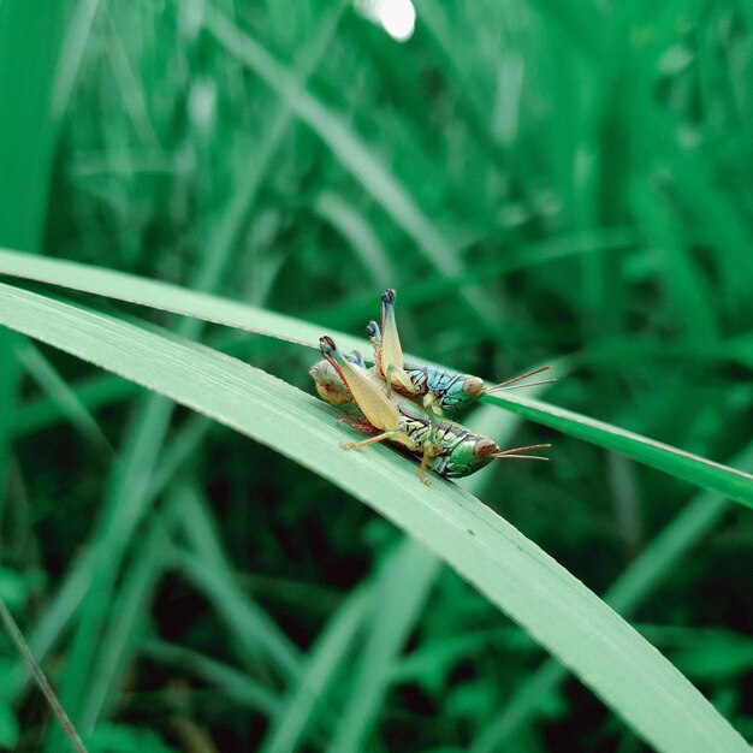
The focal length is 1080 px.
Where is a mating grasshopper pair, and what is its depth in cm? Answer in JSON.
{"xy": [401, 408], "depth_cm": 13.6}
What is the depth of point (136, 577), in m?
0.200
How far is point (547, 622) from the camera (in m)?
0.088
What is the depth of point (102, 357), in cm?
9.4
